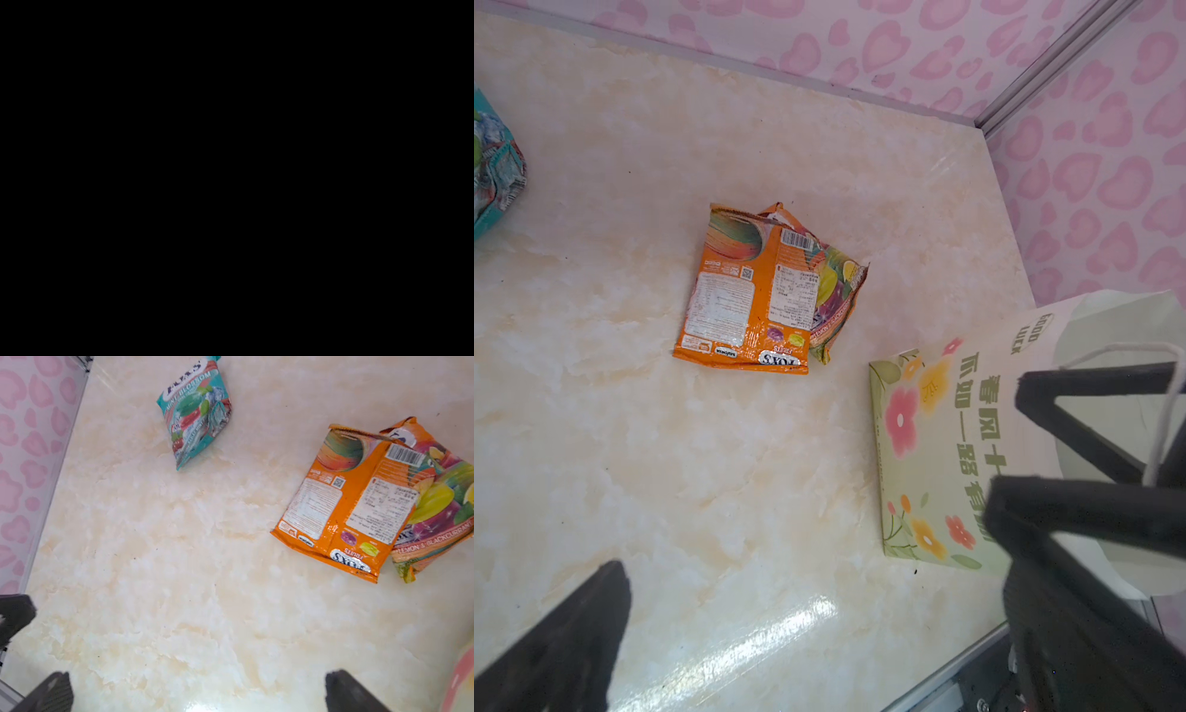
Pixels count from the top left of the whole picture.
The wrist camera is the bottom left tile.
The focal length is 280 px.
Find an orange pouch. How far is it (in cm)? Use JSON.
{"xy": [348, 503], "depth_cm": 32.6}
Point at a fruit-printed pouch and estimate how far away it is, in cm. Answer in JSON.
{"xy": [447, 499], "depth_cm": 28.6}
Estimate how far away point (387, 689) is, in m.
0.306
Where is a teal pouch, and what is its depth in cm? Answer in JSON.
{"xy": [194, 407], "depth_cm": 45.6}
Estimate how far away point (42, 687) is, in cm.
8.3
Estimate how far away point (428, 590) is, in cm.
30.9
